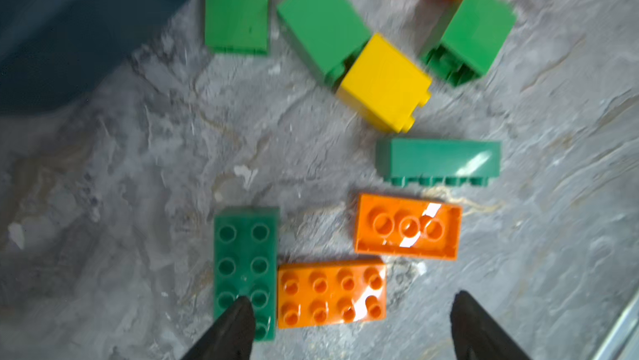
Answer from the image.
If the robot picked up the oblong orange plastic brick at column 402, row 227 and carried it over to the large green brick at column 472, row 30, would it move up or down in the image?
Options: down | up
up

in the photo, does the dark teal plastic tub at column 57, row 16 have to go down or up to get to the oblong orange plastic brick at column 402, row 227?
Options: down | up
down

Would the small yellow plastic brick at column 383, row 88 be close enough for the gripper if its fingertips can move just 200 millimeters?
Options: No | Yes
Yes

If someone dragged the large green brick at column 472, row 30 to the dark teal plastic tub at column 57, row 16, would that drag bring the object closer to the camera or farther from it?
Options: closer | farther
closer

